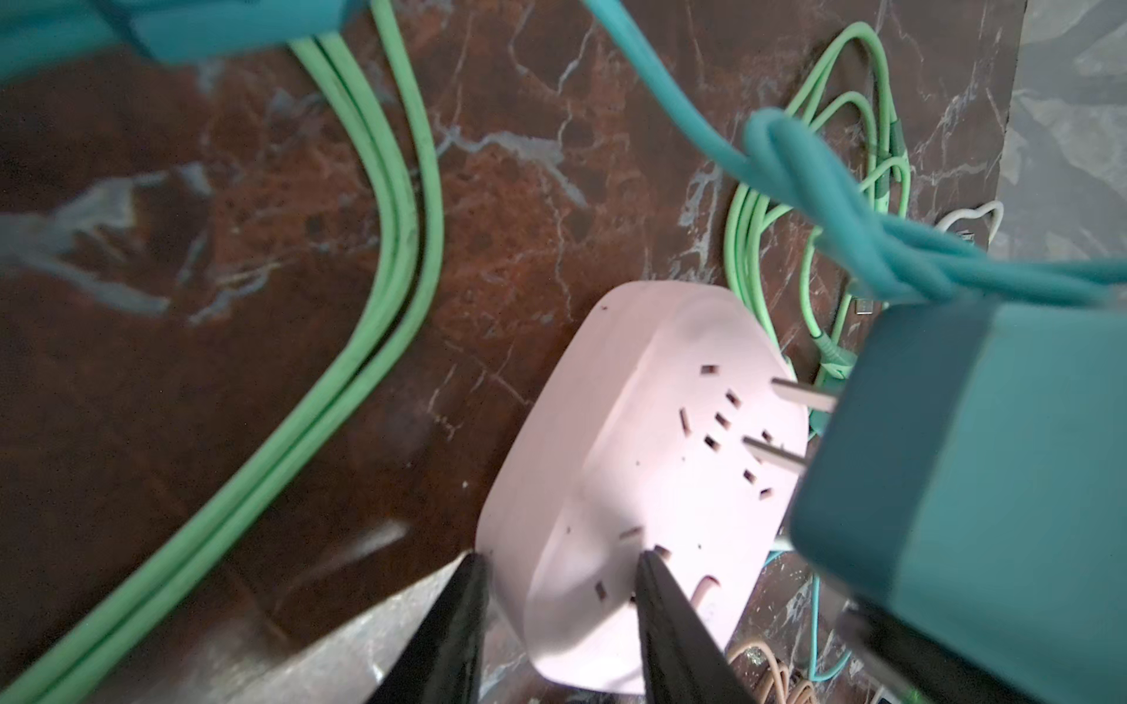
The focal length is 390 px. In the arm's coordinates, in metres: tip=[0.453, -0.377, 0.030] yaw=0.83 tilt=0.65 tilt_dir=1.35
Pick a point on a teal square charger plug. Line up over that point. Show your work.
Teal square charger plug: at (977, 488)
Spot straight below the gripper: (556, 578)
Offset right in the image ≈ 0.013 m
Offset up in the image ≈ 0.045 m
Image right, in the arm's axes = (cos(yaw), sin(yaw)) = (cos(0.83), sin(0.83)) = (0.675, 0.738)
Image up, in the arm's axes = (-sin(yaw), cos(yaw)) = (-0.738, 0.675)
Move = offset right × image right + offset up × image up = 0.013 × (0.675, 0.738) + 0.045 × (-0.738, 0.675) = (-0.024, 0.040) m
Target = tip + move = (0.453, -0.377) + (-0.024, 0.040) = (0.429, -0.337) m
Length of the move = √((-0.024)² + 0.040²) = 0.047 m
Already lined up (within 0.02 m)? 0.047 ≥ 0.02, so no
